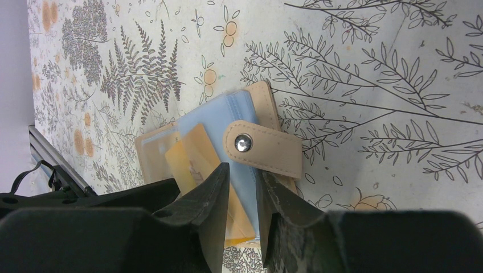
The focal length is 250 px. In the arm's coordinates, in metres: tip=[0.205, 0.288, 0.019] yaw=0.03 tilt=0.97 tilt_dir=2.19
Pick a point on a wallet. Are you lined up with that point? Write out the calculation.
Wallet: at (238, 114)
Going straight down, the gripper lands at: (250, 167)
Gap right in the picture ≈ -0.008 m
Gap up in the picture ≈ 0.033 m
Picture right, in the arm's axes = (cos(yaw), sin(yaw)) = (cos(0.03), sin(0.03)) = (1.000, 0.030)
Picture up, in the arm's axes = (-sin(yaw), cos(yaw)) = (-0.030, 1.000)
Move = gap right × picture right + gap up × picture up = -0.008 × (1.000, 0.030) + 0.033 × (-0.030, 1.000) = (-0.009, 0.033) m
Goal = tip + move = (0.205, 0.288) + (-0.009, 0.033) = (0.196, 0.321) m
Distance to move = √((-0.009)² + 0.033²) = 0.034 m
Lined up (within 0.02 m)? 0.034 ≥ 0.02, so no
